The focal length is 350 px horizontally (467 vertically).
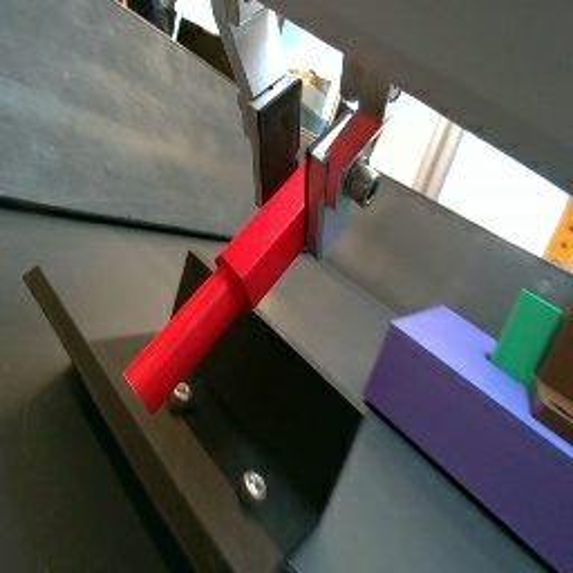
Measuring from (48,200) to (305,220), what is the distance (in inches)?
9.42

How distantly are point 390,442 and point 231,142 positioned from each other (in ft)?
1.251

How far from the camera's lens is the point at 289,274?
465 mm

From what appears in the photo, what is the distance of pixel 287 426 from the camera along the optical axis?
163mm

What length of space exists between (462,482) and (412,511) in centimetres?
6.1

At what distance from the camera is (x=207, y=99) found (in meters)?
0.482

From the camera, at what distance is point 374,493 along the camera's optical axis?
19.5cm

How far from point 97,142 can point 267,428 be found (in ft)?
0.891

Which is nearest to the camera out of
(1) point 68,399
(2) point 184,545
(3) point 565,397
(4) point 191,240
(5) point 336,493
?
(2) point 184,545

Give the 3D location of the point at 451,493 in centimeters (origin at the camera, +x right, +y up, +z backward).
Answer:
(11.3, -10.3, -22.8)

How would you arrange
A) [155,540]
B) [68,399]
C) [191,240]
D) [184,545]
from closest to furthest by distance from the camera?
[184,545] < [155,540] < [68,399] < [191,240]

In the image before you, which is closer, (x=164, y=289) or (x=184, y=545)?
(x=184, y=545)

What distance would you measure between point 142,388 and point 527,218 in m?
0.612

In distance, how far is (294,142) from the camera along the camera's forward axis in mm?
147

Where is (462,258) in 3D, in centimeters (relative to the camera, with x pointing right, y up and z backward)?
(26.6, 3.0, -50.8)

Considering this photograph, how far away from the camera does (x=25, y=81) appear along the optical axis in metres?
0.283

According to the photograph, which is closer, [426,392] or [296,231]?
[296,231]

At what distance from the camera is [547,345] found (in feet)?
0.942

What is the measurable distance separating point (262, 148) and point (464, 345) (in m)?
0.264

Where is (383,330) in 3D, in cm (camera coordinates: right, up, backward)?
(13.5, -4.3, -45.6)

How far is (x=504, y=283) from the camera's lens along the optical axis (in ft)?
1.575

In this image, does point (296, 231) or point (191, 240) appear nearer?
point (296, 231)

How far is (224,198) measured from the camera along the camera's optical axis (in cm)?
45.9
